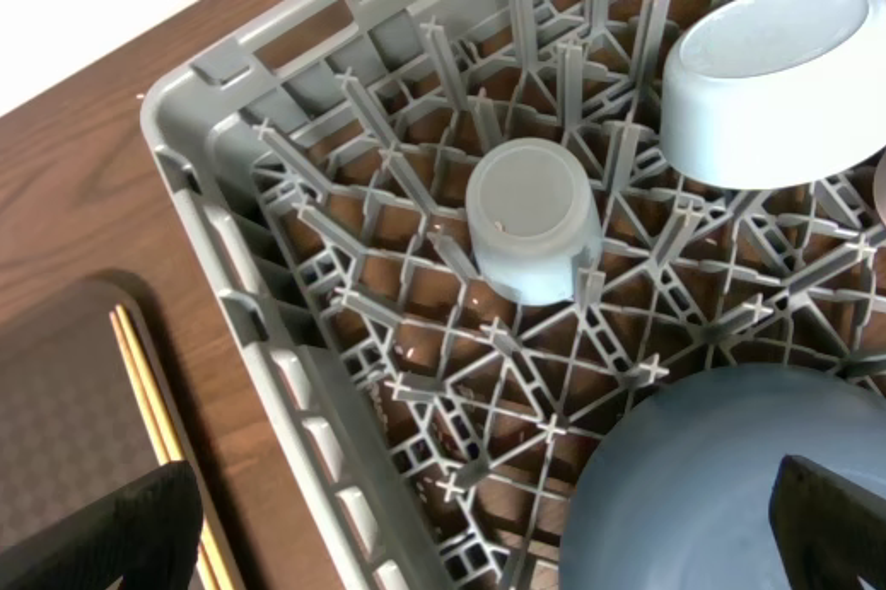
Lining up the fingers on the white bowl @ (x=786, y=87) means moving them 4.9 inches to the right and 2.3 inches up.
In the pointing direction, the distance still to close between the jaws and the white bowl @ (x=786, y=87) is 7.1 inches.
